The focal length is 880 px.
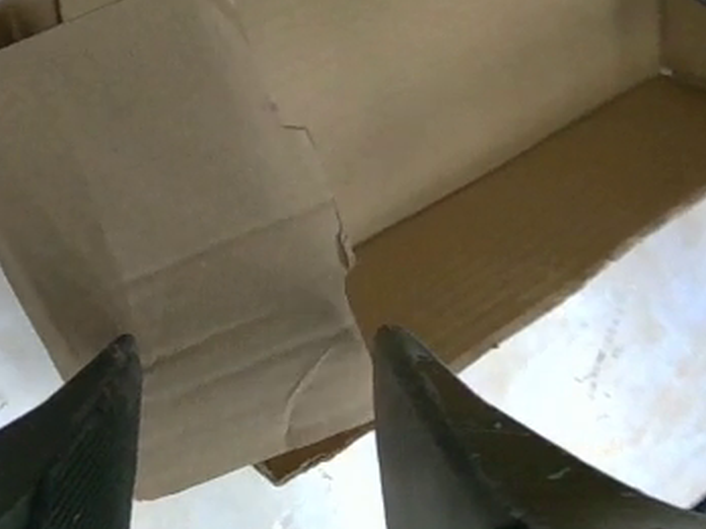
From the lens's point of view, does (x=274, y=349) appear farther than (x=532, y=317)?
No

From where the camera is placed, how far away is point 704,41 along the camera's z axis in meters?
0.25

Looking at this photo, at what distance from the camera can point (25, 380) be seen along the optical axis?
194 mm

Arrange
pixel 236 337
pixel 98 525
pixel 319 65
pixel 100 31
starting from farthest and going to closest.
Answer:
pixel 319 65
pixel 236 337
pixel 100 31
pixel 98 525

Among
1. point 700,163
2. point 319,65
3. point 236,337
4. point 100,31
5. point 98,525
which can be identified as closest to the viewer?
point 98,525

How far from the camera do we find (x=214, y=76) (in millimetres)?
128

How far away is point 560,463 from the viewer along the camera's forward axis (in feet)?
0.31

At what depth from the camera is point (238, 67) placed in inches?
5.10

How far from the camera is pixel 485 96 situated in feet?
0.78

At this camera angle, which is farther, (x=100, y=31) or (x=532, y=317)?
(x=532, y=317)

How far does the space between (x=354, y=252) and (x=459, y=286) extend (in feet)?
0.10

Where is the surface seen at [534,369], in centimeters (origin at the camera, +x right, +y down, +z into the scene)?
(5.7, 3.3, 28.8)

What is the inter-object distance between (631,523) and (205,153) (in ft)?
0.27

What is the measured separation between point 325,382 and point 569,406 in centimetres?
16.9

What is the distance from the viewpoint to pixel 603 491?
8.6cm

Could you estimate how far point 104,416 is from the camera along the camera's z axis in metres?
0.11

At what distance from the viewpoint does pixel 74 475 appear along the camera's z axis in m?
0.09

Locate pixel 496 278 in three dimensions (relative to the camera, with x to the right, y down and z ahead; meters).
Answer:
(0.034, 0.003, 0.220)

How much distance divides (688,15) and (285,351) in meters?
0.17

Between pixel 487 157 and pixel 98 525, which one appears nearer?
pixel 98 525

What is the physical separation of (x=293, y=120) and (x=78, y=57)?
0.09 metres

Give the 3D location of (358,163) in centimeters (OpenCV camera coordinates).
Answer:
(0.1, -2.6, 22.2)

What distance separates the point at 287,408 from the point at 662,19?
0.18m
